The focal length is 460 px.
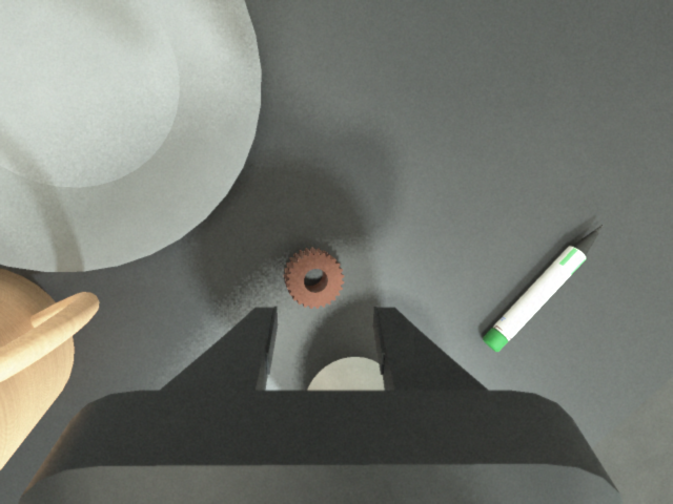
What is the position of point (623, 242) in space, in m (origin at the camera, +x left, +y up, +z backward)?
(-0.194, 0.007, -0.313)

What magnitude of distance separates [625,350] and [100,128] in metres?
0.362

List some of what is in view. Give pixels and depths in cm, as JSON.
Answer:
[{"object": "marker", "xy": [539, 292], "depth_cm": 29.1}, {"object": "plate", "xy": [119, 125], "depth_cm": 23.0}, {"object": "gear", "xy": [320, 289], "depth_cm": 25.9}]

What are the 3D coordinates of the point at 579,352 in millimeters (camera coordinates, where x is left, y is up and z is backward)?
(-169, -70, -320)

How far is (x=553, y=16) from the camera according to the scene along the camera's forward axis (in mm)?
275

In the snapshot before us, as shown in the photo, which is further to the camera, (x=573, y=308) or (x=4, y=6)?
(x=573, y=308)

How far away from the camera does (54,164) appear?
22.7 centimetres

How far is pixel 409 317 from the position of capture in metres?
0.287

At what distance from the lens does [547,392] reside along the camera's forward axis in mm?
320

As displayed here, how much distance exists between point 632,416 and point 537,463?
5.734 feet

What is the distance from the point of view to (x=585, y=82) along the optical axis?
11.28 inches

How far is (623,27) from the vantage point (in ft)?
0.938

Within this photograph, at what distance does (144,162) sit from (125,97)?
0.106 feet

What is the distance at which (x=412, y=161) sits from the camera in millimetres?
271

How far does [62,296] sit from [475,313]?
240 millimetres

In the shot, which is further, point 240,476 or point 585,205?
point 585,205

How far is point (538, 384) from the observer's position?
31.7 cm

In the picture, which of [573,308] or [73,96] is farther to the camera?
[573,308]
